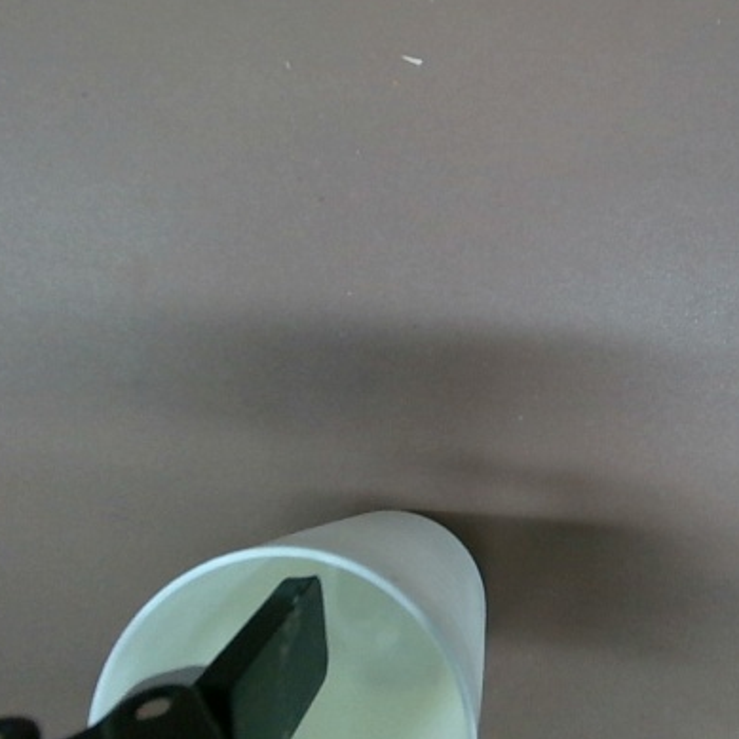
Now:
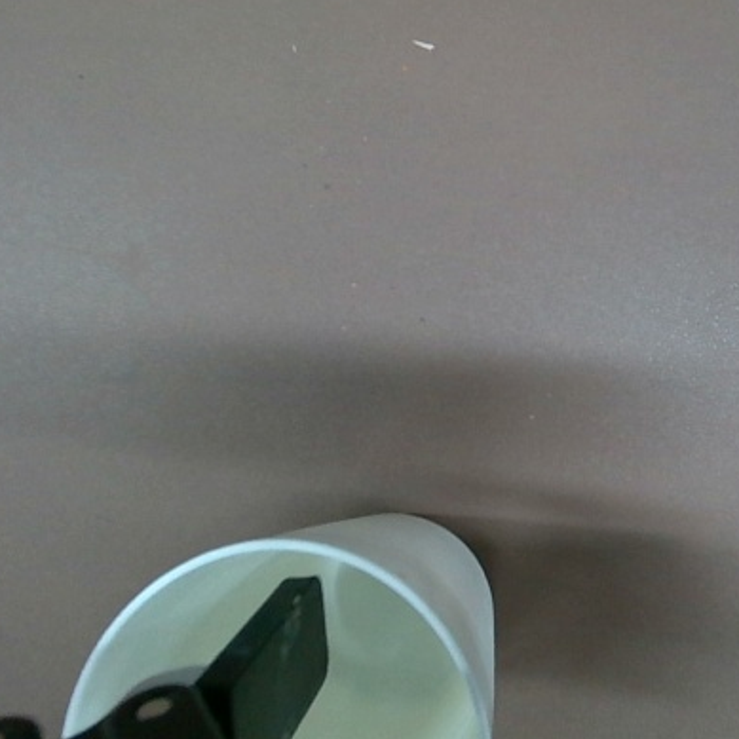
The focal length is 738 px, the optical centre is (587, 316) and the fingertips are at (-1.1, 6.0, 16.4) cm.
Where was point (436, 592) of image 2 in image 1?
[427, 596]
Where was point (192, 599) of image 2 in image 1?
[197, 602]
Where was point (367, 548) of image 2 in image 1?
[361, 552]
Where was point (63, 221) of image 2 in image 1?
[70, 234]
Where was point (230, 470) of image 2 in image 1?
[235, 460]
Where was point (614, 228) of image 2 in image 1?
[597, 237]
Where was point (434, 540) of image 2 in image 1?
[427, 540]
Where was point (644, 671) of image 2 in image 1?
[635, 648]
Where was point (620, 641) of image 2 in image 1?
[611, 619]
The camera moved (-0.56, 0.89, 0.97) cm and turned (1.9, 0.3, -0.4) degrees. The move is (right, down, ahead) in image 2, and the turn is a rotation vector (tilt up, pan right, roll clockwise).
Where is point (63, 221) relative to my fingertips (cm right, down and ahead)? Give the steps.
Same point in image 1: (70, 234)
Lens distortion: small
With the camera's turn undone = (70, 234) rotated by (-1.9, -0.3, 0.4) degrees = (66, 255)
Disparity in y = 255 - 221 = 34 px
Pixels from centre = 255 - 316 = -61 px
Depth = (focal length * move down - pixels from centre * move ahead) / disparity = (738 * 0.89 - (-61) * 0.97) / 34 = (656.82 - (-59.17)) / 34 = 715.99 / 34 = 21.1 cm
Right of the camera: about -15.2 cm
Down from the camera: about -2.8 cm
From the fingertips = (right, down, depth) - fingertips = (-15.2, -2.8, 21.1) - (-1.1, 6.0, 16.4) = (-14.1, -8.8, 4.7) cm
Between the fingers? no
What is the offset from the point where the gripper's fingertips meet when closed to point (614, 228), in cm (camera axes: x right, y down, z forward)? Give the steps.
Same point in image 1: (597, 237)
Lens distortion: small
With the camera's turn undone = (597, 237) rotated by (-1.9, -0.3, 0.4) degrees = (594, 262)
Disparity in y = 262 - 228 = 34 px
Pixels from centre = 262 - 316 = -54 px
Depth = (focal length * move down - pixels from centre * move ahead) / disparity = (738 * 0.89 - (-54) * 0.97) / 34 = (656.82 - (-52.38)) / 34 = 709.2 / 34 = 20.9 cm
Right of the camera = (x - centre x) * depth / focal length = (614 - 587) * 20.9 / 738 = 0.8 cm
Down from the camera = (y - centre y) * depth / focal length = (228 - 316) * 20.9 / 738 = -2.5 cm
From the fingertips = (right, down, depth) - fingertips = (0.8, -2.5, 20.9) - (-1.1, 6.0, 16.4) = (1.9, -8.5, 4.5) cm
Between the fingers? no
